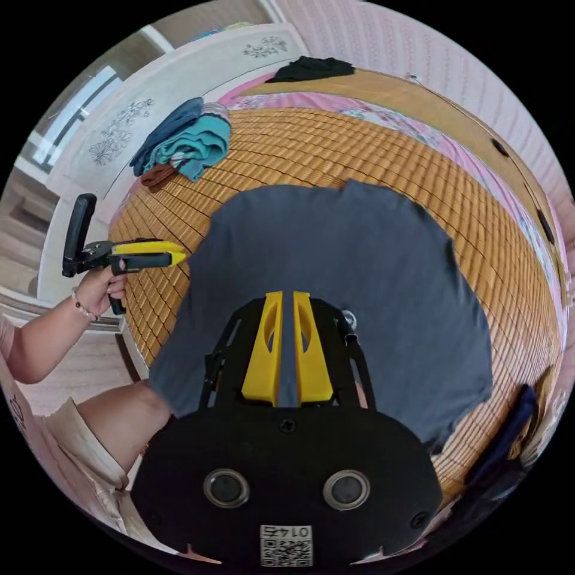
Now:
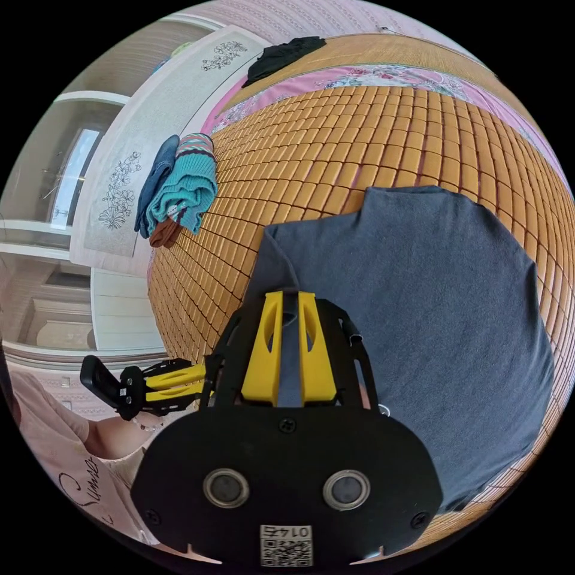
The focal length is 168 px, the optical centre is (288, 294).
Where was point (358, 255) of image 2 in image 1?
[333, 211]
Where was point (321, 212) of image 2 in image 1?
[313, 185]
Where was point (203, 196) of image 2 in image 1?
[212, 153]
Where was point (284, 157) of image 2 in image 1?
[293, 147]
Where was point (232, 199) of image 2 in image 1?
[240, 162]
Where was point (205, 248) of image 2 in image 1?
[201, 193]
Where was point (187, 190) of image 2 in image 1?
[203, 143]
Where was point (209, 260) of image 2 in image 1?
[205, 203]
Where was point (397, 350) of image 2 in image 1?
[353, 268]
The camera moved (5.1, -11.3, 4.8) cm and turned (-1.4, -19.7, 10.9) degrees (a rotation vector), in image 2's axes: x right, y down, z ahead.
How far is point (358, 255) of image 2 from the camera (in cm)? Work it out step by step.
In image 1: (333, 211)
Lens distortion: too large to triangulate
Depth ≈ 15.0 cm
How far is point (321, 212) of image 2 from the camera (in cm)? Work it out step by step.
In image 1: (313, 185)
Lens distortion: too large to triangulate
Depth ≈ 17.7 cm
